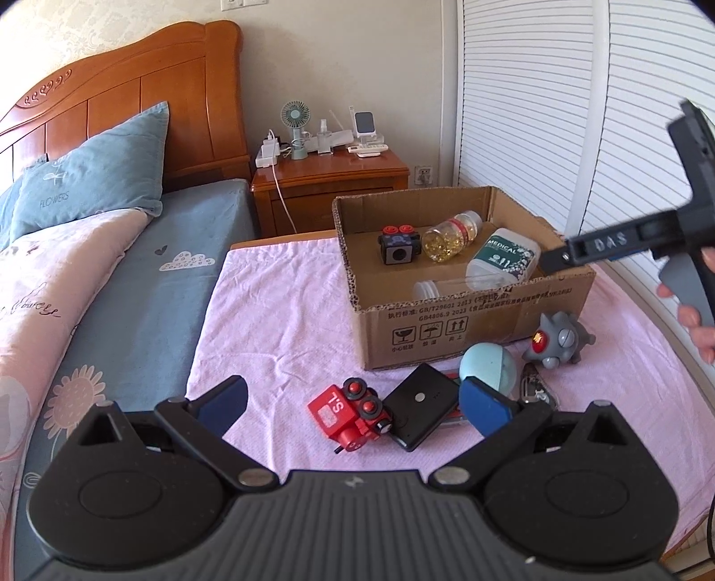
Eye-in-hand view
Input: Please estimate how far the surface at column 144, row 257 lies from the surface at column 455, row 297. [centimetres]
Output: ~70.2 centimetres
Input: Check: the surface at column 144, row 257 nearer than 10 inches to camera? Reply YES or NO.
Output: NO
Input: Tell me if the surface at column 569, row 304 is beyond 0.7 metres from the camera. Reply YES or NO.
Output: NO
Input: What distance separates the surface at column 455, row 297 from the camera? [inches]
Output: ~10.2 inches
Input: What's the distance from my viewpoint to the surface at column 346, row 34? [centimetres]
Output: ~94.7 centimetres
